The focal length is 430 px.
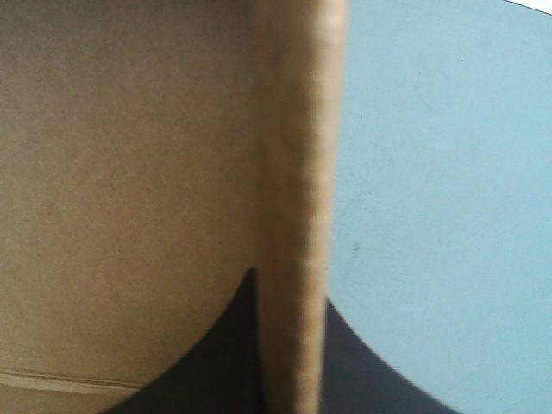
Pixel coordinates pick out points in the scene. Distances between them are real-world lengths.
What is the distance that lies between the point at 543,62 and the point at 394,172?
0.23 meters

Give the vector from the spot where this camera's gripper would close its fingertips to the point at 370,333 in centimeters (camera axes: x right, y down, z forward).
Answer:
(8.7, 10.3, 27.3)

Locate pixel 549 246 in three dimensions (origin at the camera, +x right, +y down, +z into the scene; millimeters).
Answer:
(272, 59, 426)

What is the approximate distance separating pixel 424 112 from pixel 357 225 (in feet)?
0.50

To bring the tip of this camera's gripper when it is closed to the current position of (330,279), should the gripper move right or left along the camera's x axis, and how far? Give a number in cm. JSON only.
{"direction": "right", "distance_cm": 5.2}

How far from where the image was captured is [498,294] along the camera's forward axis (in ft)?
1.34

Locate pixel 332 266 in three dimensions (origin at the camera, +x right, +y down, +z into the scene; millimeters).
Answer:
(56, 78, 415)

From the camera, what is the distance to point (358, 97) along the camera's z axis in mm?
478

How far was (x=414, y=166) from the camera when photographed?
0.45 metres

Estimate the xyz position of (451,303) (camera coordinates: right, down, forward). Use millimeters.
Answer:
(167, 110, 406)

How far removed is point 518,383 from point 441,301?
93 millimetres

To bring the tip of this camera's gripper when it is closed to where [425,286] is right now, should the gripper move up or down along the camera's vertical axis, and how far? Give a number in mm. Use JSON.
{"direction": "down", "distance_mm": 63}

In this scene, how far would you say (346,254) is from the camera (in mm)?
419

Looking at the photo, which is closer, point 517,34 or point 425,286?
point 425,286

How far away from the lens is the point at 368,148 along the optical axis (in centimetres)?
45.7

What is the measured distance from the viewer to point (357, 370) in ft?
0.24

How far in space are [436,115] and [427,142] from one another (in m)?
0.04

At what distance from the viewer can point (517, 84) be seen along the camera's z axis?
1.596 ft

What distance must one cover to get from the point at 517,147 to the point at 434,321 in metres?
0.21

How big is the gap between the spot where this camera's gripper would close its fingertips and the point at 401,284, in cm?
31.9

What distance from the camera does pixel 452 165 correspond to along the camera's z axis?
45.3cm

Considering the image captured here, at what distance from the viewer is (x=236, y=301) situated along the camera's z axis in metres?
0.10

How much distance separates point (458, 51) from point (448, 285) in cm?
27.1

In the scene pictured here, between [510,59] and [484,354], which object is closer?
[484,354]
